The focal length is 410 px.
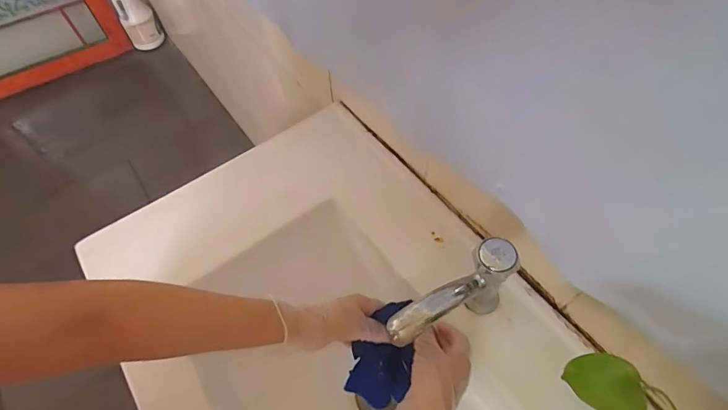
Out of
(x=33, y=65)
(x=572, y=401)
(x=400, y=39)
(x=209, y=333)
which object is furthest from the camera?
(x=33, y=65)

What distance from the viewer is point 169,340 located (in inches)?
14.37

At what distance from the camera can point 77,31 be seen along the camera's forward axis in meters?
2.016

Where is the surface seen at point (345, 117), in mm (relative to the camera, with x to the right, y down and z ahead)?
(-31, -147, 689)

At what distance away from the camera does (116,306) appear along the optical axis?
0.329 metres

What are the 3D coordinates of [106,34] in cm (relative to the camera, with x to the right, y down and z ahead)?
(-134.7, -88.8, 213.7)

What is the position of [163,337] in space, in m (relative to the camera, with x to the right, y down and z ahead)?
(-0.176, 0.116, 0.359)

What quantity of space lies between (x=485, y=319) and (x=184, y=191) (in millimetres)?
484

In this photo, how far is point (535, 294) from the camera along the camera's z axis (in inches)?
20.27

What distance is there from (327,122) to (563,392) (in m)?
0.510

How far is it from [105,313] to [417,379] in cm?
28.7

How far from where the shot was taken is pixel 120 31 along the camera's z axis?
214.5cm

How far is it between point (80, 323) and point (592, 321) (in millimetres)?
511

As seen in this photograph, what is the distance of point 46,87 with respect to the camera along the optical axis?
216.1cm

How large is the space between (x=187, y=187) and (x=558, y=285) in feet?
1.794

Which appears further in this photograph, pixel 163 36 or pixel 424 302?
pixel 163 36

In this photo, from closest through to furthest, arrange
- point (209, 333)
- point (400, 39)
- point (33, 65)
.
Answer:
1. point (209, 333)
2. point (400, 39)
3. point (33, 65)

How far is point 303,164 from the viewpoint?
677 millimetres

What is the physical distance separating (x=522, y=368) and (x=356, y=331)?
0.220m

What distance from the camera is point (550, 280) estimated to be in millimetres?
501

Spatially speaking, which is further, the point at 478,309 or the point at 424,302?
the point at 478,309

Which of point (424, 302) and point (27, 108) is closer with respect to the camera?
point (424, 302)

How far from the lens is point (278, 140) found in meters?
0.682
